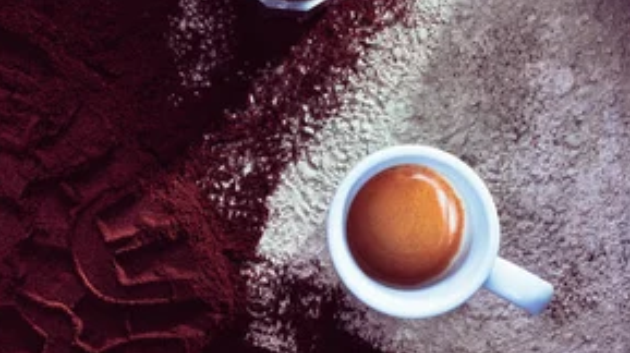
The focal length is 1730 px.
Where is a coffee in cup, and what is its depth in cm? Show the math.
Pixel: (421, 236)
Endpoints: (336, 192), (548, 301)
Apparent size = sqrt((548 - 336)**2 + (301 - 192)**2) = 238 px
Actual size ~ 8.2 cm
Distance = focal length * actual size / apparent size = 1730 * 8.2 / 238 = 59.6 cm
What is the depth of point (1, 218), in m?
0.606
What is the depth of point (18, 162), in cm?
60.5
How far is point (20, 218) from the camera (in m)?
0.607
